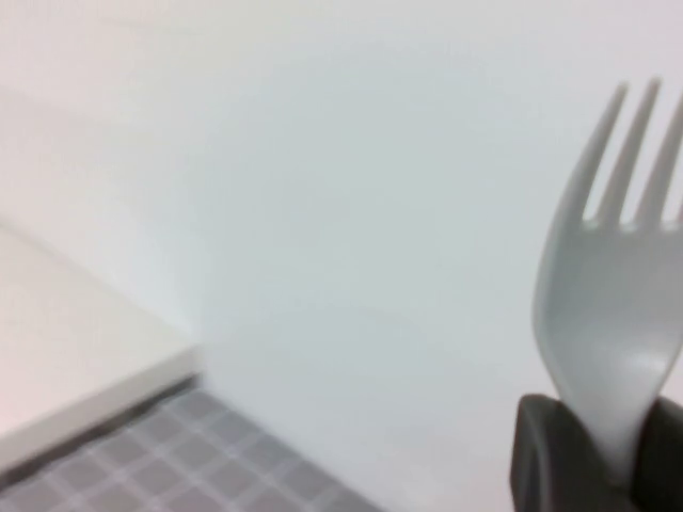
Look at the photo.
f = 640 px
**Question:** need distance the surface at x=593, y=65 to the surface at x=332, y=20
**Answer:** Close to 0.146 metres.

**Question:** What distance separates the surface at x=188, y=243 from the surface at x=349, y=278?
**Answer:** Around 0.158 metres, point to point.

**Question:** Given the surface at x=593, y=65 and the surface at x=66, y=184, return the one closer to the camera.
**Answer:** The surface at x=593, y=65 is in front.

**Question:** Has the surface at x=332, y=20 got more than 0.3 metres of space between it and the camera? Reply YES or NO.
**Answer:** YES

**Question:** What's the extra depth of the surface at x=188, y=243 beyond the surface at x=349, y=278?
**Answer:** Approximately 0.092 metres.

**Question:** Distance of the surface at x=66, y=184 relative to the surface at x=240, y=195?
**Answer:** approx 0.225 metres

**Question:** Give me the depth of the surface at x=145, y=159.
**Answer:** About 0.505 metres from the camera.

**Question:** If I'm looking through this camera, how far away is the surface at x=240, y=195?
**Answer:** That's 0.454 metres.

